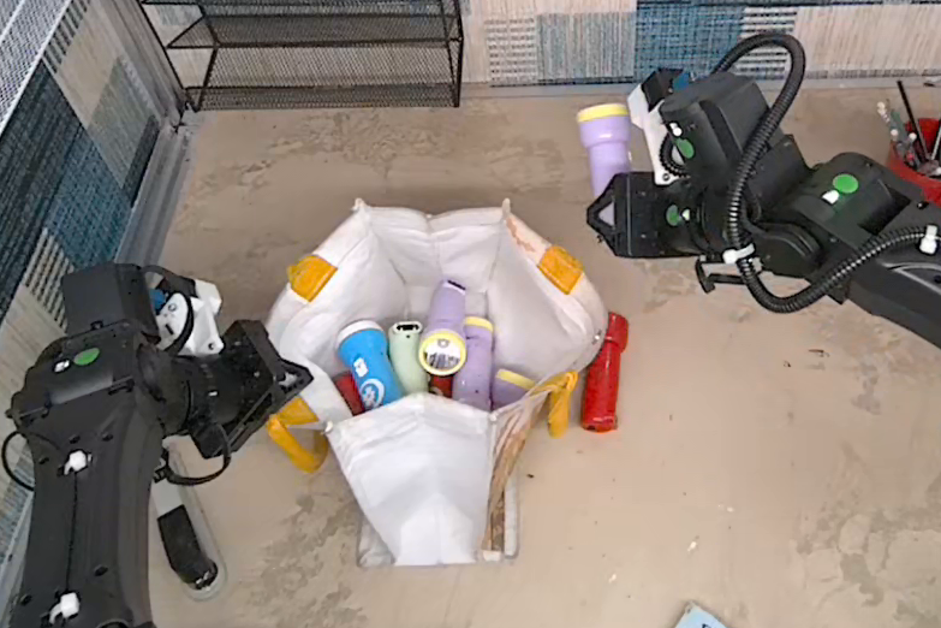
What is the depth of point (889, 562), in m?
0.85
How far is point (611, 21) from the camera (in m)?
1.20
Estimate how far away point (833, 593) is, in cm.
83.2
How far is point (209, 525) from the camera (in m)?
0.87
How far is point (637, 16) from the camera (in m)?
1.20
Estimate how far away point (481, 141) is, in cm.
118.7
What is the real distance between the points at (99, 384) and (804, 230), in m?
0.44
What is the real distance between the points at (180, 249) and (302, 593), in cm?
44.7
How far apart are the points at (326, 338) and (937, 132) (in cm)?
70.0
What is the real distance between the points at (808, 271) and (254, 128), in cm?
87.9
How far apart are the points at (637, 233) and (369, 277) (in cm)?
30.6
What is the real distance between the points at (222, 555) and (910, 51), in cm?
102.3
